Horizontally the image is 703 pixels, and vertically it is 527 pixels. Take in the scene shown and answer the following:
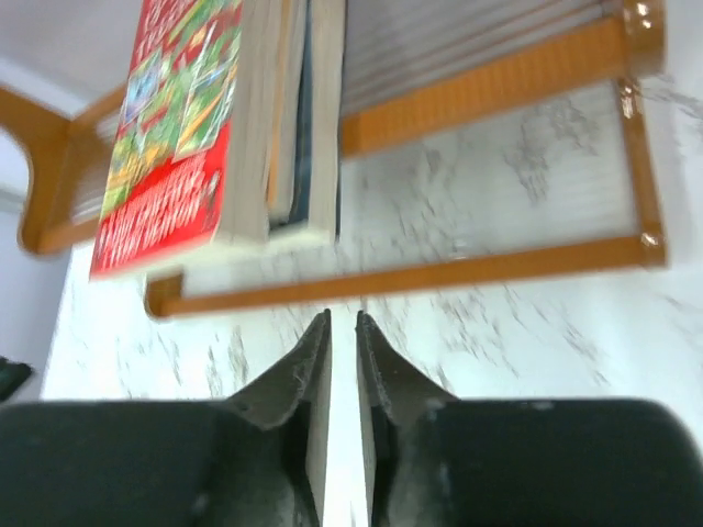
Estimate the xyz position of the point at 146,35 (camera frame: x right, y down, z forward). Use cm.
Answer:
(-12.8, -14.5, 26.8)

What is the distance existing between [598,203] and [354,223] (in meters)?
0.20

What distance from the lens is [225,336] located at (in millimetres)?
463

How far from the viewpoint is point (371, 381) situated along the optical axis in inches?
3.55

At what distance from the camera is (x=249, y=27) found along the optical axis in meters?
0.19

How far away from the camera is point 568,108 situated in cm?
31.5

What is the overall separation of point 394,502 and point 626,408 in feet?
0.13

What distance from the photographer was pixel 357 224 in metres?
0.40

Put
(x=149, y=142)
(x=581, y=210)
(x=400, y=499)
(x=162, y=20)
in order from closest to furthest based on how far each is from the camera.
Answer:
(x=400, y=499)
(x=149, y=142)
(x=162, y=20)
(x=581, y=210)

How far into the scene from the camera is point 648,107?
285 mm

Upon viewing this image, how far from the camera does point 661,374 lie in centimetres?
24.8

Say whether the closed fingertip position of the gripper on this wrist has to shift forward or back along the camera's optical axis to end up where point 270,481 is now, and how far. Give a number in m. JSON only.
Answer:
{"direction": "back", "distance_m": 0.093}

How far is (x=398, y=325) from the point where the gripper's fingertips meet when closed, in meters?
0.21

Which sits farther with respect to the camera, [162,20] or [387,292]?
[387,292]

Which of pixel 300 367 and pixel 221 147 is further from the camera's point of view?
pixel 221 147

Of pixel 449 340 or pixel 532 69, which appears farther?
pixel 449 340

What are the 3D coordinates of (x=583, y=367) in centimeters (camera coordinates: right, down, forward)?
(14.9, 6.5, 27.1)

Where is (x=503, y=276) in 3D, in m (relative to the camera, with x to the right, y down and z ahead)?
(0.105, 0.008, 0.292)

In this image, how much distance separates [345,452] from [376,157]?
262mm

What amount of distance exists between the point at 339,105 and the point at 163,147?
0.09 m

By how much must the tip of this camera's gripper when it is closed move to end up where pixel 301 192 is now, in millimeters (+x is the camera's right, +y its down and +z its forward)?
(-20, -53, 44)

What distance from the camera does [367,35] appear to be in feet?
1.16

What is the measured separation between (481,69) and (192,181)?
5.21 inches

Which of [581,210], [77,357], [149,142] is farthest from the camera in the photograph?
[77,357]

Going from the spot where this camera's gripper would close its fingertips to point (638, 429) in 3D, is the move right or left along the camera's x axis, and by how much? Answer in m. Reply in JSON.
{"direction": "right", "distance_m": 0.025}

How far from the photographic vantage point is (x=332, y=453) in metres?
0.36

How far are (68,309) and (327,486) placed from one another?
55.9cm
